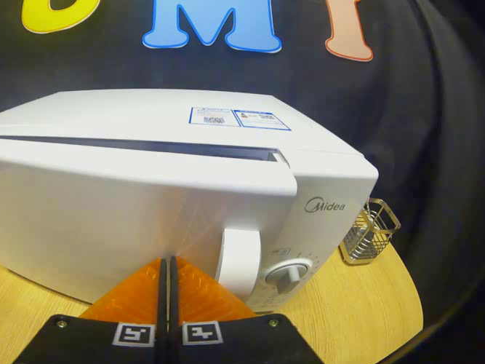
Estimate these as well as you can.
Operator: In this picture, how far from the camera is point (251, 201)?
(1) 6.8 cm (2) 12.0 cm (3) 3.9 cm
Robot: 2
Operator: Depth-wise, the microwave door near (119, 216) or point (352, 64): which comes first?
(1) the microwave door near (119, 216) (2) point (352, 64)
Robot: 1
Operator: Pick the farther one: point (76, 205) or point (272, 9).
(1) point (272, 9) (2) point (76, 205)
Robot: 1
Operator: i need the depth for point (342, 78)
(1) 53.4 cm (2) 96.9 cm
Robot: 1
